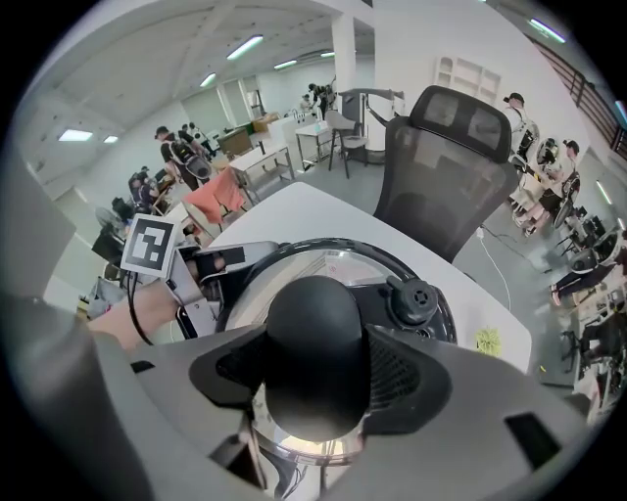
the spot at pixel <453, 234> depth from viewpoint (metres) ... 0.500
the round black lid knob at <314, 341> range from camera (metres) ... 0.086
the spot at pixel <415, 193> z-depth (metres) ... 0.526
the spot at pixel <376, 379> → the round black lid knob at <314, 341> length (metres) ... 0.052
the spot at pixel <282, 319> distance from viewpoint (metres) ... 0.096
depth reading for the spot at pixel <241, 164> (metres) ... 1.573
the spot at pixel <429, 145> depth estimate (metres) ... 0.387
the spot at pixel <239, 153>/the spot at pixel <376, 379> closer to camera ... spot at pixel <376, 379>
